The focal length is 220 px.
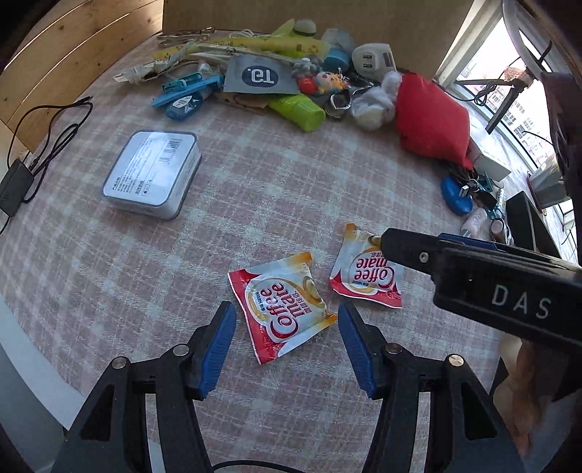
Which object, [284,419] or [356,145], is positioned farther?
[356,145]

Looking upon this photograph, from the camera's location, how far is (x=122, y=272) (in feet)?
0.437

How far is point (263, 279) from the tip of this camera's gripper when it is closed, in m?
0.024

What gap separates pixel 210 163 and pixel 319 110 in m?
0.108

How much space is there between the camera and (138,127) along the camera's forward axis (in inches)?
6.66

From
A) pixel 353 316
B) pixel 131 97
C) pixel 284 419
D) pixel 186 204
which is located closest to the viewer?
pixel 353 316

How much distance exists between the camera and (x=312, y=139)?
19.0 cm

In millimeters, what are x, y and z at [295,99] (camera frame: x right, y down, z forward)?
(8, -136, 175)

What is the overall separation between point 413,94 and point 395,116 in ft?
0.114

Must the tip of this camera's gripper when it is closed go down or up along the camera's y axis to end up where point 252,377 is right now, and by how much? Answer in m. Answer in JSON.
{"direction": "down", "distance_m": 0.053}

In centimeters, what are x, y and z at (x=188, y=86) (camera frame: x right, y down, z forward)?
(-10.5, -16.8, 17.5)

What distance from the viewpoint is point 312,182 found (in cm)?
17.6

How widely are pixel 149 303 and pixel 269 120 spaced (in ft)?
0.621

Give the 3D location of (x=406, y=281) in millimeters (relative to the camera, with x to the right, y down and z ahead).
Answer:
(98, 29, 164)

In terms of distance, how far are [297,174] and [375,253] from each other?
88mm

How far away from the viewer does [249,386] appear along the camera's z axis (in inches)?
4.98

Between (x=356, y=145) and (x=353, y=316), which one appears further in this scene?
(x=356, y=145)

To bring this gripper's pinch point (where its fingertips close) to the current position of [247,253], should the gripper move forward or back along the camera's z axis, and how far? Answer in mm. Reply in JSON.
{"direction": "forward", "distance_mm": 22}

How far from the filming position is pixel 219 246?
150mm

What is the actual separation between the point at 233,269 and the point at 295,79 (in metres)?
0.194

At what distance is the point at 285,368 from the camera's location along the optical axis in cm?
13.4

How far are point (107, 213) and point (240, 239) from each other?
0.404ft

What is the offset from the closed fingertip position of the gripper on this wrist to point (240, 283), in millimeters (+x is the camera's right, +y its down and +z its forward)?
(-30, -10, 9)

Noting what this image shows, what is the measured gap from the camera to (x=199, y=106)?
18.1 centimetres

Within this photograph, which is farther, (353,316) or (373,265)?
(373,265)

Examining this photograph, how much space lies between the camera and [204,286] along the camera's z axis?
0.464 ft

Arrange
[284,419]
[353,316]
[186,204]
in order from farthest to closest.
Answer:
[186,204], [284,419], [353,316]
